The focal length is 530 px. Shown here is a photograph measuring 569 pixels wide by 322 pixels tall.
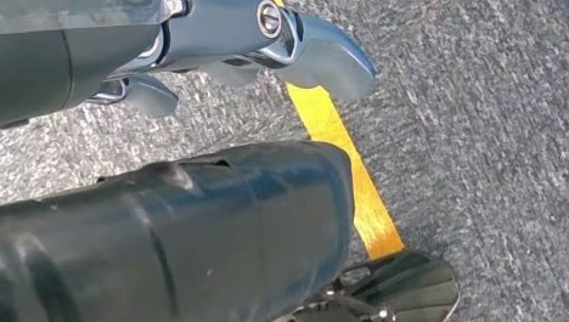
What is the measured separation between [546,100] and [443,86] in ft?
0.349

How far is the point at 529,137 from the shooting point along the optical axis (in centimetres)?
59.9

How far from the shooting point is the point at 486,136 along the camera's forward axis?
0.611m

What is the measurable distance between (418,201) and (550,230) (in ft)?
0.463

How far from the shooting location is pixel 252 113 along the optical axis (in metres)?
0.687

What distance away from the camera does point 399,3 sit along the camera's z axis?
63.4 cm

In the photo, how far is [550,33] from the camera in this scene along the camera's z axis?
1.946 ft

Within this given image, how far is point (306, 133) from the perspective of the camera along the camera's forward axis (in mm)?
669

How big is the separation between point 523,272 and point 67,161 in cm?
63.3

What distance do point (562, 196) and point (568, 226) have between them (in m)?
0.034

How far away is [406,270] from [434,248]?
0.045 m

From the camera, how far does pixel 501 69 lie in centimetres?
60.6

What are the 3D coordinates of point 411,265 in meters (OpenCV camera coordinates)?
(0.146, 0.122, 0.615)

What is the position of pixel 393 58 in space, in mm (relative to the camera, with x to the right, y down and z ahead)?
(125, -117, 638)

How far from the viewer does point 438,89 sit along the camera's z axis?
2.049 feet

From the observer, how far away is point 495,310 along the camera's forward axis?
0.610 metres

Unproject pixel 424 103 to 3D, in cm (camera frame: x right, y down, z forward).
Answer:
(16.0, -6.4, 62.9)
